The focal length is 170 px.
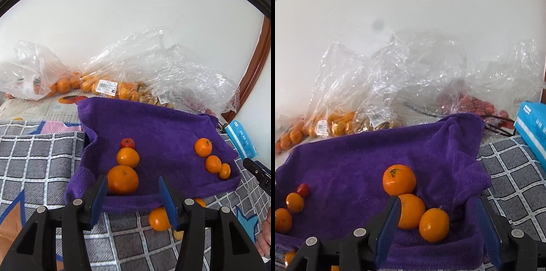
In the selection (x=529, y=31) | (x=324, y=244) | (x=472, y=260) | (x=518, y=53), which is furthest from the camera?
(x=529, y=31)

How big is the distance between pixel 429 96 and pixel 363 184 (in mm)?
189

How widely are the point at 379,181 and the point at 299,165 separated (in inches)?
7.65

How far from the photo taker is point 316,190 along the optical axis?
0.816 ft

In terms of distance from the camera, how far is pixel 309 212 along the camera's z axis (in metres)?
0.212

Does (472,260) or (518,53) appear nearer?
(472,260)

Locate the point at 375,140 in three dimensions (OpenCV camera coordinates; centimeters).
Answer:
(-6.2, 0.8, 30.2)

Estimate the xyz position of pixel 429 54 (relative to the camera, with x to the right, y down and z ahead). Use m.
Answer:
(0.026, -0.130, 0.251)

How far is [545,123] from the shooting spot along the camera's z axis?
191mm

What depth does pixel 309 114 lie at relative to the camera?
0.401 meters

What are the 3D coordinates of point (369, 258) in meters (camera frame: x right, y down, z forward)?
(-0.020, 0.051, 0.058)

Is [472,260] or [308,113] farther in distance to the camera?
[308,113]

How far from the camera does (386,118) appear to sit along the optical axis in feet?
1.119

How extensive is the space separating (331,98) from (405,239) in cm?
35.3

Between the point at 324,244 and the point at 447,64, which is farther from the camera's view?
the point at 447,64

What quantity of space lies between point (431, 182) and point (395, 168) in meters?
0.054

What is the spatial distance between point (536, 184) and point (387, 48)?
1.335 ft

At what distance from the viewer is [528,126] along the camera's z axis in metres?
0.230

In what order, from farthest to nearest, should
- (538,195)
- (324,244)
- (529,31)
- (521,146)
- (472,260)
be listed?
(529,31) → (521,146) → (538,195) → (472,260) → (324,244)

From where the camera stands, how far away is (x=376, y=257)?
0.060 metres

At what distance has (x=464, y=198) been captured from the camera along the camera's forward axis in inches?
6.44

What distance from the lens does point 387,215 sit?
3.45 inches

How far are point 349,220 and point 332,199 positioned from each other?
54 millimetres
